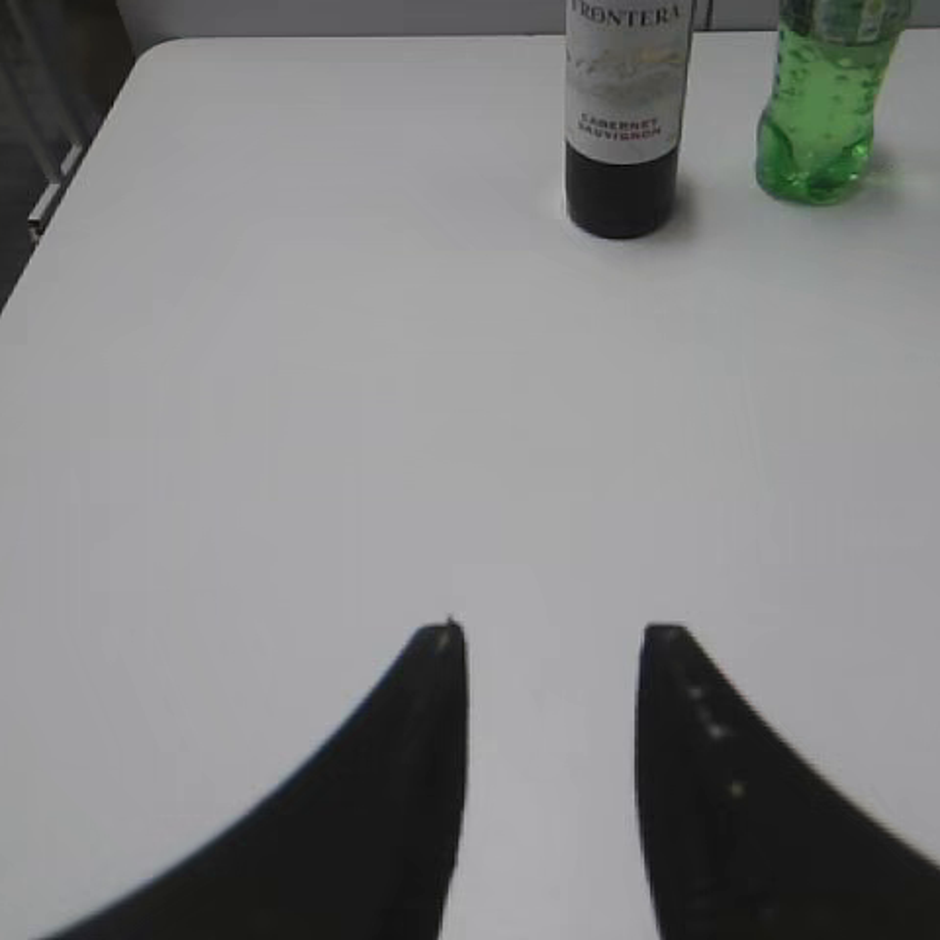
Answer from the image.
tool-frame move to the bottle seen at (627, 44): right by 4 cm; up by 9 cm; forward by 41 cm
